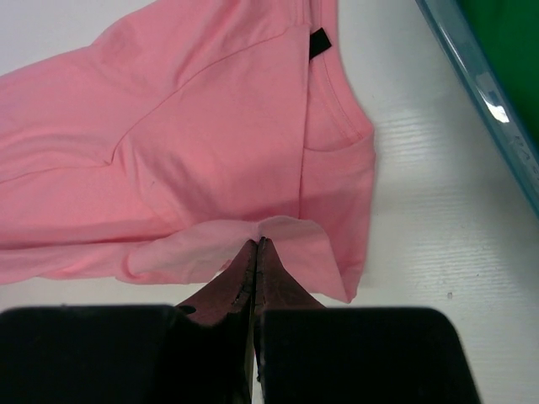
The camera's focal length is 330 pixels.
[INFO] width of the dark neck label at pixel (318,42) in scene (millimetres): 16
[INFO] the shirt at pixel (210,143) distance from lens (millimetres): 290
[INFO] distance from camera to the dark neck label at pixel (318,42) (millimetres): 251
